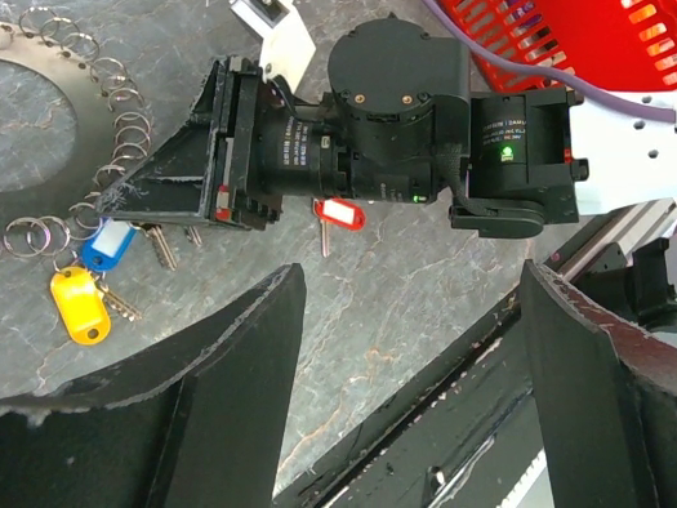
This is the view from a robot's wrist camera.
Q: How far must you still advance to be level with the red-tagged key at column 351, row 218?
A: about 0.211 metres
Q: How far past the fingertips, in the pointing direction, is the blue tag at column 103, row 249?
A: about 0.116 metres
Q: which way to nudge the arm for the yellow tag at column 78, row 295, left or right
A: left
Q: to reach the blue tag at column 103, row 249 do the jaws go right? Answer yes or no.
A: no
